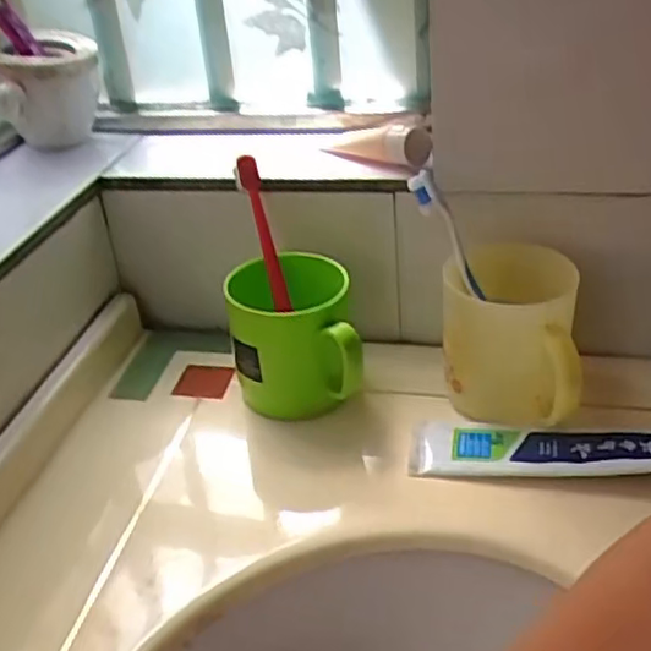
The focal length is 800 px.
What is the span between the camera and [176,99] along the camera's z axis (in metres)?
0.692

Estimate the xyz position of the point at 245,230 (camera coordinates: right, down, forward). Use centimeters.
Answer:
(-6.0, -7.2, 61.2)

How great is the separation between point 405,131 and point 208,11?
203 millimetres

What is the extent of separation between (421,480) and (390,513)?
0.112 feet

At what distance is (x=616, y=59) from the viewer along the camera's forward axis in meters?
0.552

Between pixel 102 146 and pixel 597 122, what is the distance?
1.390 ft

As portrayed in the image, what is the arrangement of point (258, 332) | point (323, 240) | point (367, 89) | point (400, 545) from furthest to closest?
point (367, 89) > point (323, 240) > point (258, 332) > point (400, 545)

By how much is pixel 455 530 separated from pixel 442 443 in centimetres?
7.0

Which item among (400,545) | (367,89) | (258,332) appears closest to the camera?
(400,545)

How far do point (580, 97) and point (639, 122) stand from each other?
82 millimetres

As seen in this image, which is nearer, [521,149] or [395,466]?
[395,466]

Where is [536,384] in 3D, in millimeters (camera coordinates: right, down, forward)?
(138, 39, 518)

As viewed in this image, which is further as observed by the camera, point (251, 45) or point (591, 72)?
point (251, 45)

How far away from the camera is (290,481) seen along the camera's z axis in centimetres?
51.4

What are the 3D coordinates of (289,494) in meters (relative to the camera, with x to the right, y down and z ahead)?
(-0.023, 0.108, 0.513)

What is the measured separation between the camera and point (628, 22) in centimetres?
50.4

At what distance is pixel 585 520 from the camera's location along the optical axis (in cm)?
46.5

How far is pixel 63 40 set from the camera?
66.3 centimetres

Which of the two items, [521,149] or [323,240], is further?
[521,149]

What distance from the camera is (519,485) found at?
492 millimetres

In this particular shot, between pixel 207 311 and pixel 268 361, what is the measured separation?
146 mm

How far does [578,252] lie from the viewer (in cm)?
57.7

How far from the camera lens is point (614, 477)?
0.481m
